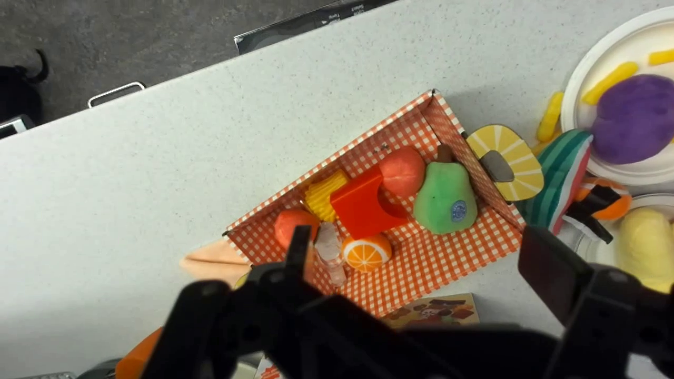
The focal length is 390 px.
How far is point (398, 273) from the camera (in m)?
0.450
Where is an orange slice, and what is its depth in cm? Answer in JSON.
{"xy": [368, 251], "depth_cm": 45.6}
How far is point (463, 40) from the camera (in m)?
0.400
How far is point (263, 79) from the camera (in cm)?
44.5
